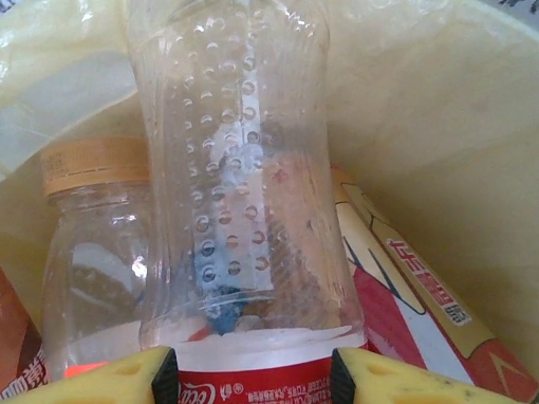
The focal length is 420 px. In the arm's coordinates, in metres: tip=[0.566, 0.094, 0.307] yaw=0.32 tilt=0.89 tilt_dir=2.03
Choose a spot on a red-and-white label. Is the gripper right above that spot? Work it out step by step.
Red-and-white label: at (258, 403)
Going straight down, the gripper lands at: (255, 368)
Error right in the image ≈ 0.001 m
Error up in the image ≈ -0.007 m
Image right, in the arm's axes = (cos(yaw), sin(yaw)) = (cos(0.32), sin(0.32)) = (0.949, 0.315)
Image up, in the arm's axes = (-sin(yaw), cos(yaw)) = (-0.315, 0.949)
Move = error right × image right + error up × image up = 0.001 × (0.949, 0.315) + (-0.007) × (-0.315, 0.949) = (0.003, -0.006) m
Target = tip + move = (0.566, 0.094) + (0.003, -0.006) = (0.569, 0.088) m
Distance to move = √(0.003² + (-0.006)²) = 0.007 m
Lined up (within 0.02 m)? 0.007 < 0.02, so yes
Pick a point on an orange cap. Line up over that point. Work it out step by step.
Orange cap: at (96, 165)
Going straight down, the gripper lands at: (255, 368)
Error right in the image ≈ -0.061 m
Error up in the image ≈ 0.072 m
Image right, in the arm's axes = (cos(yaw), sin(yaw)) = (cos(0.32), sin(0.32)) = (0.949, 0.315)
Image up, in the arm's axes = (-sin(yaw), cos(yaw)) = (-0.315, 0.949)
Move = error right × image right + error up × image up = -0.061 × (0.949, 0.315) + 0.072 × (-0.315, 0.949) = (-0.081, 0.049) m
Target = tip + move = (0.566, 0.094) + (-0.081, 0.049) = (0.485, 0.143) m
Distance to move = √((-0.081)² + 0.049²) = 0.095 m
Lined up to begin with (within 0.02 m)? 0.095 ≥ 0.02, so no
